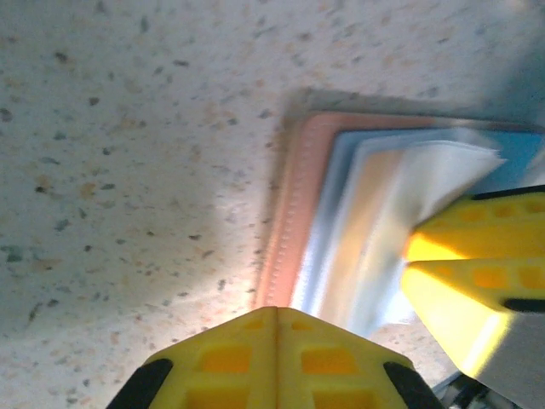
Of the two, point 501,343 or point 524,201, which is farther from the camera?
point 524,201

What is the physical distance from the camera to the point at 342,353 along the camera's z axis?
0.228ft

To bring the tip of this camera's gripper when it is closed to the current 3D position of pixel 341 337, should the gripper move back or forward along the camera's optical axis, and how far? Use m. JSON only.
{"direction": "back", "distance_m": 0.021}

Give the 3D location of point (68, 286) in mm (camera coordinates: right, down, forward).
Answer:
(-48, 20, 78)

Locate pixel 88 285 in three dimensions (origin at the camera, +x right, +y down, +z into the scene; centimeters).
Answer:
(-4.5, 2.0, 8.0)

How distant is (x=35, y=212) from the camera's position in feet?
0.219

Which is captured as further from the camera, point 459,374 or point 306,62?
point 459,374

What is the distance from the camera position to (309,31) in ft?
0.264

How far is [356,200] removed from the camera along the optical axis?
0.114 m

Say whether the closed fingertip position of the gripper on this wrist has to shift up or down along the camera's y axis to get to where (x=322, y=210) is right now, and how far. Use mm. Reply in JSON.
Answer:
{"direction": "up", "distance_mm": 32}

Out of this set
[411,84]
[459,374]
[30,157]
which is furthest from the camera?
[459,374]

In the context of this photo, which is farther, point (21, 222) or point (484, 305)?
point (484, 305)

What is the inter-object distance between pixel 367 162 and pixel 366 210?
0.020 metres

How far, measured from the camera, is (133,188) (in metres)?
0.075

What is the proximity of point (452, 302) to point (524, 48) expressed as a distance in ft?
0.349

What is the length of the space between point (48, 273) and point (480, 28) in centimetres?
14.9

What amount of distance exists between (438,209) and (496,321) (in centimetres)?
5.9

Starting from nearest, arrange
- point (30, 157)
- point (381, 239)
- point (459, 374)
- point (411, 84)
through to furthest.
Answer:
point (30, 157) < point (411, 84) < point (381, 239) < point (459, 374)

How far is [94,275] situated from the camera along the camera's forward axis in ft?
0.262

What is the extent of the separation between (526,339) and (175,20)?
127 mm

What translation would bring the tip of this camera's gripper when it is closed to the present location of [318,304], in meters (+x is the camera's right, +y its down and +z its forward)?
(0.018, 0.007, 0.043)

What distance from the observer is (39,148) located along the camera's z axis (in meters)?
0.062

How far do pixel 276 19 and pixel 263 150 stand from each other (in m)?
0.031

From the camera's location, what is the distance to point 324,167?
0.104m

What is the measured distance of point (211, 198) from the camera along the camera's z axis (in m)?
0.088

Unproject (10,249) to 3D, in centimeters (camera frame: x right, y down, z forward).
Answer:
(-5.4, 0.9, 6.7)

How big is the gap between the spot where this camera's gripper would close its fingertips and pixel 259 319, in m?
0.014
